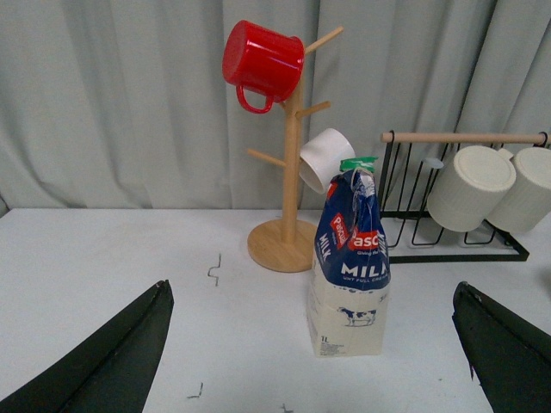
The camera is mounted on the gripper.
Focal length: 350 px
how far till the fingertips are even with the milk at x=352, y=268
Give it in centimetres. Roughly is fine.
Around 15 cm to go.
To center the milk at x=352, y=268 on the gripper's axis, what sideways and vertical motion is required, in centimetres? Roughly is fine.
It's 6 cm right and 12 cm down.
